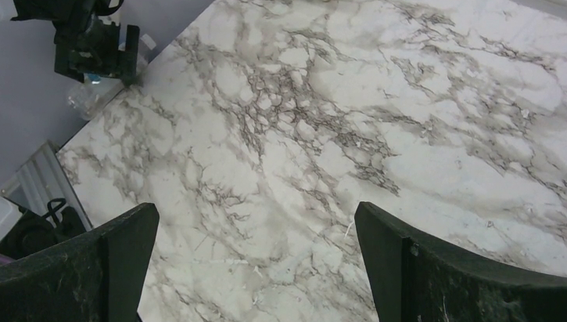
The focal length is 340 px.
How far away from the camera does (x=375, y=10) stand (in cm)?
57.0

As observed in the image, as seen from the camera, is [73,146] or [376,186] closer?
[376,186]

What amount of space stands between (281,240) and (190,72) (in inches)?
14.95

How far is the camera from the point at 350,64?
0.542m

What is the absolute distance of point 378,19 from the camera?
560 millimetres

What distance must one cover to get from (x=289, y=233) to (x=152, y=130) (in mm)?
334

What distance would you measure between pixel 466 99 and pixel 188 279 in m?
0.459

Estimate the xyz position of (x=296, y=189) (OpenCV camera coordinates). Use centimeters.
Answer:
(1.8, 4.1, 48.4)

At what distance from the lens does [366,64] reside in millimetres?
533

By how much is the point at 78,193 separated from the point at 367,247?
2.081 ft

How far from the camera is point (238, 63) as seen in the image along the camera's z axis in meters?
0.617

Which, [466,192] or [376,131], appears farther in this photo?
[376,131]

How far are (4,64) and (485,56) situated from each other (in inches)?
30.41

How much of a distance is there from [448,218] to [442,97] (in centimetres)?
17.0

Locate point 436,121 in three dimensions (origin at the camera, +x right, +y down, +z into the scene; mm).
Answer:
(204, -52, 462)

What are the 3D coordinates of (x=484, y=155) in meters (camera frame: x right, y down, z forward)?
(0.248, -0.007, 0.426)

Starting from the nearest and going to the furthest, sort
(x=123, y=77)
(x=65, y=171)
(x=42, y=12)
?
1. (x=42, y=12)
2. (x=123, y=77)
3. (x=65, y=171)

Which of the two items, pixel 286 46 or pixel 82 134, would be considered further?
pixel 82 134

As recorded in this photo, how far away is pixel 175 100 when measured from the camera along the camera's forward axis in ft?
2.070

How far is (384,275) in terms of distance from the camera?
0.116m

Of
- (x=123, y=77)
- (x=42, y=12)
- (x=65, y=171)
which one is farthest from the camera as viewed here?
(x=65, y=171)

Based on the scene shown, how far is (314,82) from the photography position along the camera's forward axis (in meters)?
0.550

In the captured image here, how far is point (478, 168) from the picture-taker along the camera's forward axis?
423 mm
